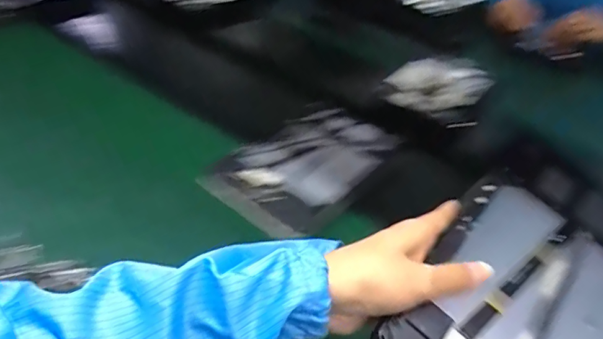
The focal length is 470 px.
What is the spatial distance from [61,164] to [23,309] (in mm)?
476

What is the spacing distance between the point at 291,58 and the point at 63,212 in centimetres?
75.4

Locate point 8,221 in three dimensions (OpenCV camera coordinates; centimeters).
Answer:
(-44.2, 7.9, 70.9)

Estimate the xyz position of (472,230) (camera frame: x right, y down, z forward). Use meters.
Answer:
(0.133, 0.048, 0.366)

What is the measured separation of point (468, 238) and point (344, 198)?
0.773ft

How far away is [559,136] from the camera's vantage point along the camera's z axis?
1217 millimetres

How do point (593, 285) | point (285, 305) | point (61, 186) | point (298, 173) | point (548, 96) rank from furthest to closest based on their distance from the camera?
point (548, 96) → point (61, 186) → point (298, 173) → point (593, 285) → point (285, 305)

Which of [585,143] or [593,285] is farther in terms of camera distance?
[585,143]

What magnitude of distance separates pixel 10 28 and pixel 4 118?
0.342 meters

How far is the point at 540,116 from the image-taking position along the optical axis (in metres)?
1.198

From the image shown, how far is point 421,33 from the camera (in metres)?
1.198

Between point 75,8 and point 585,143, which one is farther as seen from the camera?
point 585,143

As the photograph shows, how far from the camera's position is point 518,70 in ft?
3.784

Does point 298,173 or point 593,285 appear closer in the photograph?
point 593,285

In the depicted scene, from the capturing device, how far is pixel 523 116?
1207 millimetres

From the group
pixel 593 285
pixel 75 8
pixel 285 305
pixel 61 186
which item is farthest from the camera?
pixel 75 8

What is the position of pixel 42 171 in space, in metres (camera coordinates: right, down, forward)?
(-0.387, 0.002, 0.702)

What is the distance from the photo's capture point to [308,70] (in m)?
1.336

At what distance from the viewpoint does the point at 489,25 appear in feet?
3.671

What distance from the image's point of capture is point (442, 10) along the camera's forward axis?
110.1 cm

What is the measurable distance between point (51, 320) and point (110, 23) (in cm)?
93.6

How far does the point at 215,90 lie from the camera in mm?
1320

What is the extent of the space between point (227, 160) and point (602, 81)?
0.993 meters
